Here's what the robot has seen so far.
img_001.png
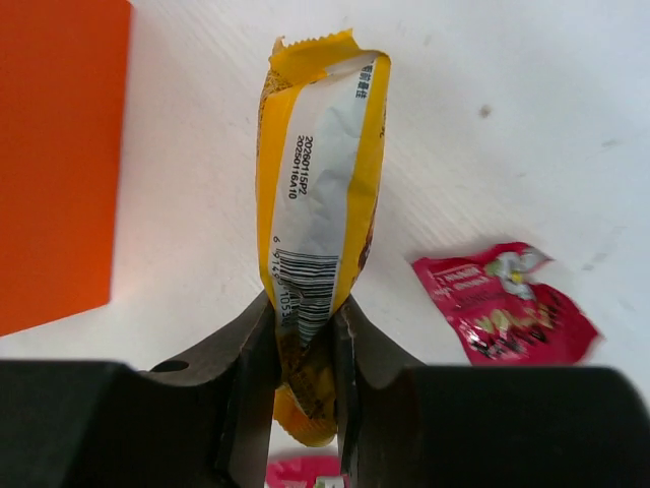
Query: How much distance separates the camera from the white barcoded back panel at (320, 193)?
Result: 0.095 meters
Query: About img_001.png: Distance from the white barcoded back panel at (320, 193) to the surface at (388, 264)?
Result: 0.172 meters
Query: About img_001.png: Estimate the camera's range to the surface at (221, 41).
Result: 0.263 meters
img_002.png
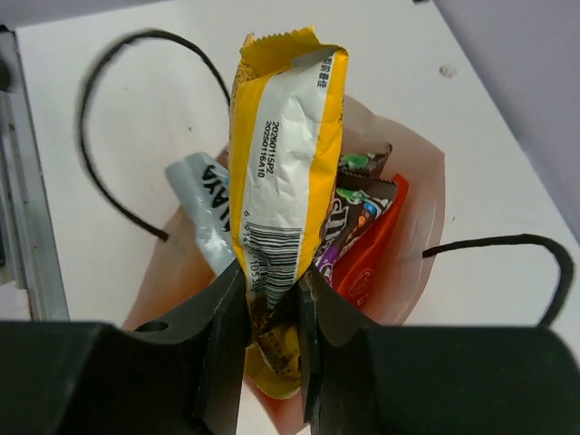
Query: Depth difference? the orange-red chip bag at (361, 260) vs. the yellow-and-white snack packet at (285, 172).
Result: 0.144 meters
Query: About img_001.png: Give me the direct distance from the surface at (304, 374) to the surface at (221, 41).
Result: 0.238 meters
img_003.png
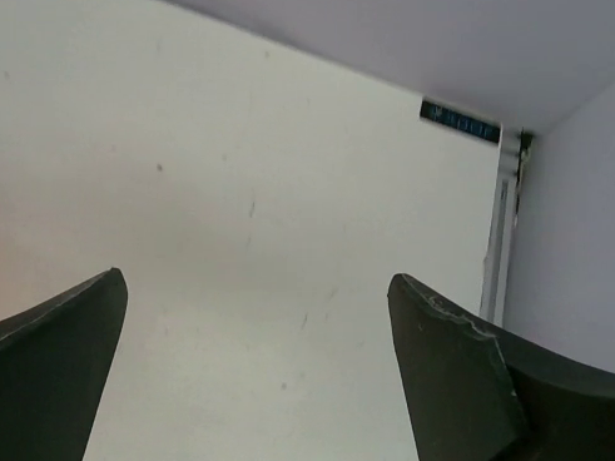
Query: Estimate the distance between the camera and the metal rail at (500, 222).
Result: 0.638 meters
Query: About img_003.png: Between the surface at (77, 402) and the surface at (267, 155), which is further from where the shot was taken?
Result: the surface at (267, 155)
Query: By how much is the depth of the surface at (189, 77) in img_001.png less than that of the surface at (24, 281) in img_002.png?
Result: 0.174 meters
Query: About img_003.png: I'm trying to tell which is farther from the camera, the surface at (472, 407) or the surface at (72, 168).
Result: the surface at (72, 168)
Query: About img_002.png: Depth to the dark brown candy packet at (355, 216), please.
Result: 0.238 meters
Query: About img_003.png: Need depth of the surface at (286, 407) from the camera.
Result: 0.489 meters
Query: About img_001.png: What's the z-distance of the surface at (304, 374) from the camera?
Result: 0.114 meters
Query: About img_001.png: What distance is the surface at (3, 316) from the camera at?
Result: 0.211 meters
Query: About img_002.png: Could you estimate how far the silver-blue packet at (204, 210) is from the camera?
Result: 0.215 meters
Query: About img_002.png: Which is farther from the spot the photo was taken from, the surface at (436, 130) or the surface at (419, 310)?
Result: the surface at (436, 130)
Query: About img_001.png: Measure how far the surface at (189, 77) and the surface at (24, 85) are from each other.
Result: 0.098 meters
